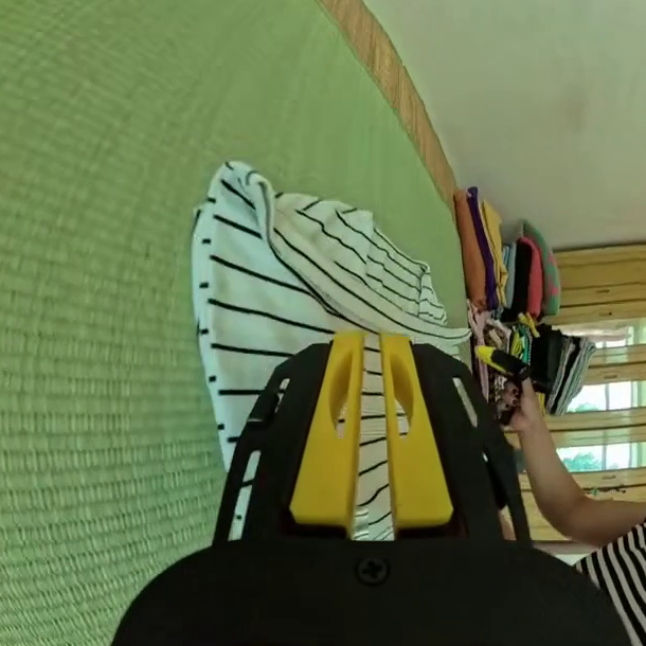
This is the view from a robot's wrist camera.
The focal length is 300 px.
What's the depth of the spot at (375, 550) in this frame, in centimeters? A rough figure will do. About 5 cm.
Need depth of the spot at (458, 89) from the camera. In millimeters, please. About 955 mm.
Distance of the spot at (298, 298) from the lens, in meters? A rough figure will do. About 0.29 m.
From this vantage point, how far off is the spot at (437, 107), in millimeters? About 1081 mm.
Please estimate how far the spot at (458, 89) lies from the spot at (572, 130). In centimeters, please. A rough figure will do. About 64 cm.
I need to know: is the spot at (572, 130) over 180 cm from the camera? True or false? False.
